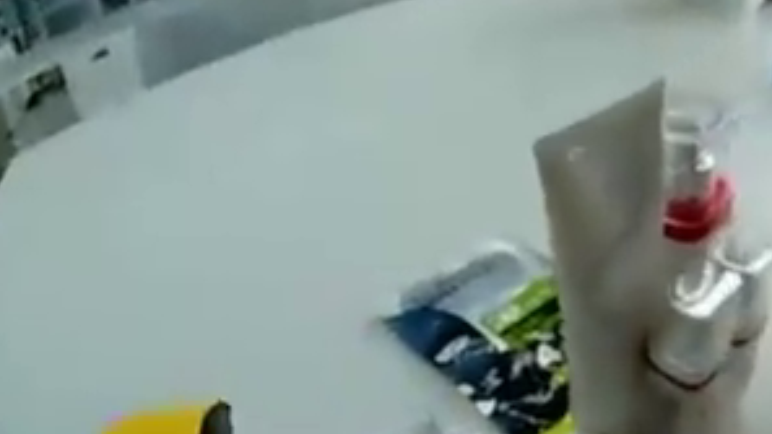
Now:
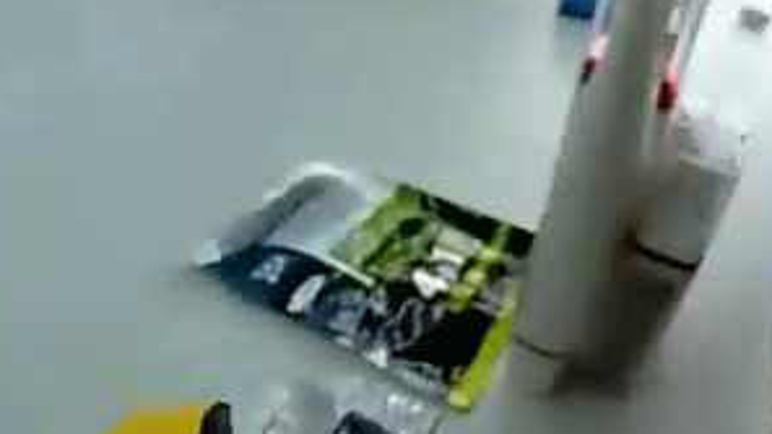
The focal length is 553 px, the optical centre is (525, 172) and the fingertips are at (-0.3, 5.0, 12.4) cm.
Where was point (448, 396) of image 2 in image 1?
out of view
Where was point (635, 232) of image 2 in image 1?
[647, 351]
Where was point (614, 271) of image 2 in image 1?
[637, 378]
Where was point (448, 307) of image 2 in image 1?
[558, 377]
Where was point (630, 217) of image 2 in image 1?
[641, 338]
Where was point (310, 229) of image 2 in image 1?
[473, 299]
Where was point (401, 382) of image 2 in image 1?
[497, 429]
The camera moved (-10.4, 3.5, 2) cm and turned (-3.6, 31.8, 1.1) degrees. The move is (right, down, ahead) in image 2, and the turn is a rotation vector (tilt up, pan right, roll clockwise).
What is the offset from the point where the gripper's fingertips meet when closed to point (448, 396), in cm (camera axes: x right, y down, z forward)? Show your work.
Match in image 1: out of view, so can't triangulate
Depth: about 20.9 cm
Right of the camera: about -3.1 cm
Down from the camera: about 9.1 cm
Offset = (right, down, depth) - fingertips = (-3.1, 9.1, 20.9) - (-0.3, 5.0, 12.4) = (-2.8, 4.1, 8.5) cm
Between the fingers? no
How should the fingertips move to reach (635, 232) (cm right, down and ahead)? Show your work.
Match in image 1: (647, 351)
Lens distortion: small
With the camera's turn undone = (647, 351) rotated by (3.6, -31.8, -1.1) degrees = (335, 318)
Shift in x = 335 - 635 = -300 px
Pixels from centre = 335 - 525 = -190 px
Depth = (focal length * move right - pixels from centre * move ahead) / shift = (553 * (-10.4) - (-190) * 2) / (-300) = (-5751.2 - (-380)) / (-300) = -5371.2 / (-300) = 17.9 cm
Right of the camera = (x - centre x) * depth / focal length = (635 - 525) * 17.9 / 553 = 3.6 cm
Down from the camera = (y - centre y) * depth / focal length = (232 - 172) * 17.9 / 553 = 1.9 cm
Offset = (right, down, depth) - fingertips = (3.6, 1.9, 17.9) - (-0.3, 5.0, 12.4) = (3.9, -3.1, 5.5) cm
Between the fingers? no
